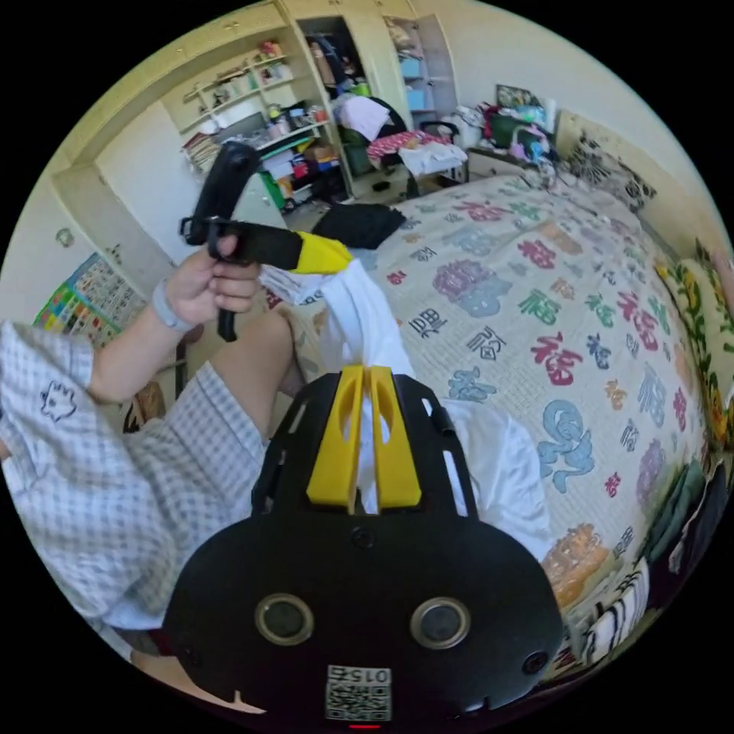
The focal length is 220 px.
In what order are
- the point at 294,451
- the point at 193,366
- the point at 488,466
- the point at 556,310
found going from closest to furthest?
the point at 294,451
the point at 488,466
the point at 556,310
the point at 193,366

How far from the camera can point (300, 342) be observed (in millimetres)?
489

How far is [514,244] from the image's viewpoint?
47.2 cm

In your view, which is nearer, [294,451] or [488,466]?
[294,451]

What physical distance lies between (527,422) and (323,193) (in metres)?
2.439

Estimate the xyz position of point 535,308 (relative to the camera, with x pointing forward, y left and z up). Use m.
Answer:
(0.376, -0.365, 0.143)

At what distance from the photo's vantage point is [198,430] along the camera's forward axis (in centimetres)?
28.9

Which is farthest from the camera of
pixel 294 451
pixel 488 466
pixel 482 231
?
pixel 482 231

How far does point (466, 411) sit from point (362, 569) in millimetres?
328

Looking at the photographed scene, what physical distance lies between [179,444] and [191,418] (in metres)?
0.058

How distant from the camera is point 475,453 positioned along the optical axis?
27.5 centimetres

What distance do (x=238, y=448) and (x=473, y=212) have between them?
3.089 feet

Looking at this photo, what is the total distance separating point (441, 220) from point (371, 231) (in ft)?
0.807

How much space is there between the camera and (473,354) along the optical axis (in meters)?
0.370

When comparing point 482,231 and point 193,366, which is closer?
point 482,231

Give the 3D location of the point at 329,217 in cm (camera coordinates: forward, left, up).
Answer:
(61.0, 13.3, 52.6)

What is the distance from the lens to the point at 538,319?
0.364 meters

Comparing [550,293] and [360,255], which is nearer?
[550,293]

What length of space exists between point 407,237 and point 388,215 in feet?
0.301

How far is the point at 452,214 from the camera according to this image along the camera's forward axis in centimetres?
58.7

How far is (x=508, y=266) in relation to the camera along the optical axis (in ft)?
1.445

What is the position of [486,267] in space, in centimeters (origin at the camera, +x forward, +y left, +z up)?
(45.1, -29.2, 26.2)

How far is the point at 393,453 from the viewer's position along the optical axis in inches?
2.85
